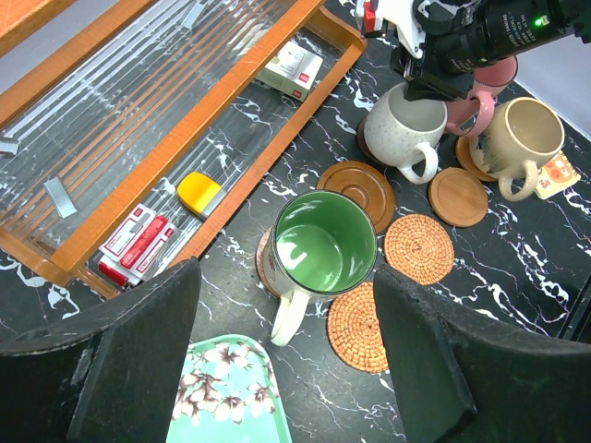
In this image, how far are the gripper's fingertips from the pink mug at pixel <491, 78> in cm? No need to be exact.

41

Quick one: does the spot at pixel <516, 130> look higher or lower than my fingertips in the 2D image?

Higher.

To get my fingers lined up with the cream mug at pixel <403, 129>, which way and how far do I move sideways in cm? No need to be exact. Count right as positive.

13

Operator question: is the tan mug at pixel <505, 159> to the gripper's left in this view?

Nope.

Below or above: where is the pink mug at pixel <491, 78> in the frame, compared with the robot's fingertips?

Above.

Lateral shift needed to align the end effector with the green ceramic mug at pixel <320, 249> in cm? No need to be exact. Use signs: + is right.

4

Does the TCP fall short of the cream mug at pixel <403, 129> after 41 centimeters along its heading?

Nope.

